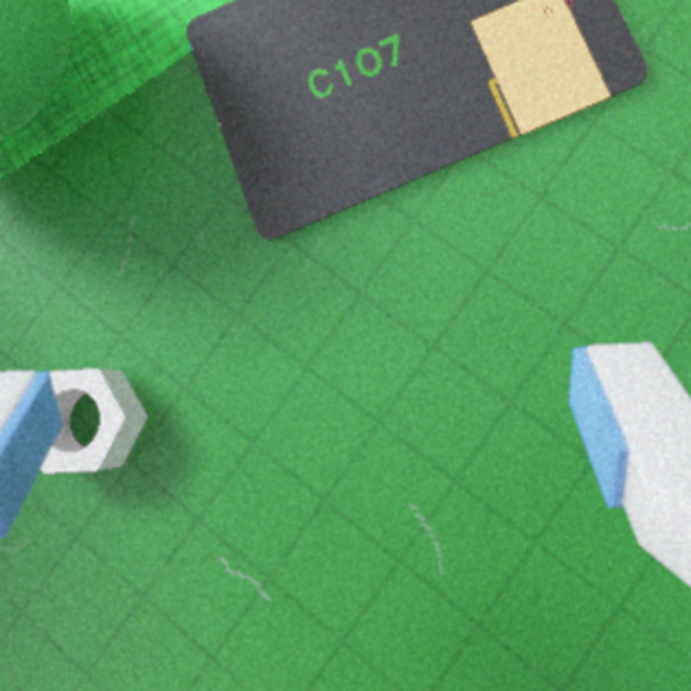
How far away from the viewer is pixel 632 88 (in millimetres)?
162

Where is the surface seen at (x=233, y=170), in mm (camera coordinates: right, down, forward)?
(-24, -38, 179)

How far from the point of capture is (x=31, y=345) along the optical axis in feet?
0.611

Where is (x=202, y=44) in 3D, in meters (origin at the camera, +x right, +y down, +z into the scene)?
(-0.031, -0.066, 0.181)

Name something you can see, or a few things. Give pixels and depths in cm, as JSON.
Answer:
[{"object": "card", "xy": [413, 51], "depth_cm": 17.1}, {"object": "nut", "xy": [117, 420], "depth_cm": 17.0}]

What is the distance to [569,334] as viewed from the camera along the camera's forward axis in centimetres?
16.2

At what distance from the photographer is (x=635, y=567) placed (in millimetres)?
157

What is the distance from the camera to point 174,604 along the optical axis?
0.175 m

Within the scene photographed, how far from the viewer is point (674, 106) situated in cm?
16.0

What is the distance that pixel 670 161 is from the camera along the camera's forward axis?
15.9cm

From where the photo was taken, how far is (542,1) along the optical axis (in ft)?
0.542
